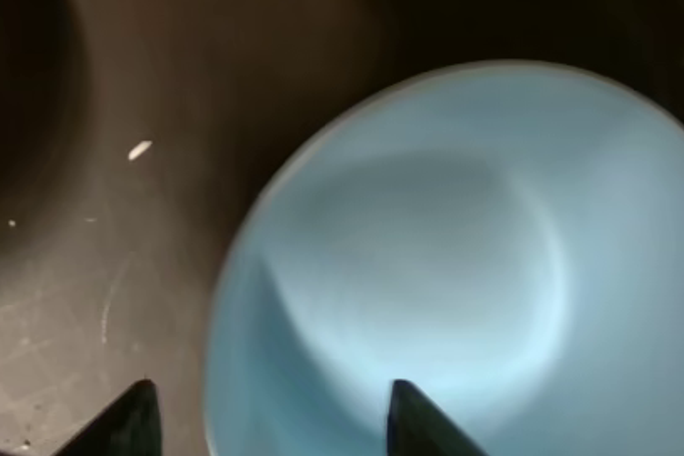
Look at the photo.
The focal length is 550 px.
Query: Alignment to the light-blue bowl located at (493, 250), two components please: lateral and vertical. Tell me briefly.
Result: Slide 6.3 cm to the right and 0.3 cm up.
